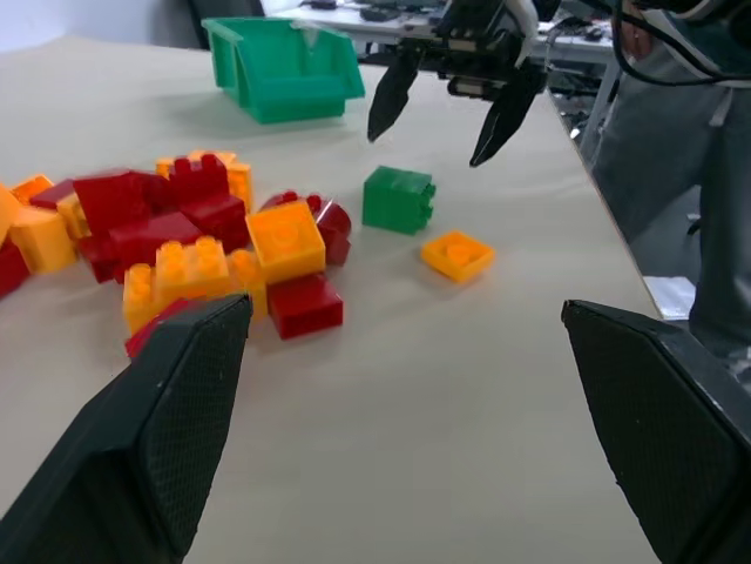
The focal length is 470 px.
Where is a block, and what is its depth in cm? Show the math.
Position in the image: (458, 255)
Opposite edges: (429, 242), (484, 269)
Apparent size = √((484 − 429)² + (269 − 242)²) = 61 px
True size ≈ 3.6 cm
Distance = focal length × true size ÷ apparent size = 470 × 3.6 ÷ 61 = 27.7 cm
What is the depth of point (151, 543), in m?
0.062
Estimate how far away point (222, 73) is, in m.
0.524
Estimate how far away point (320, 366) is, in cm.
19.9
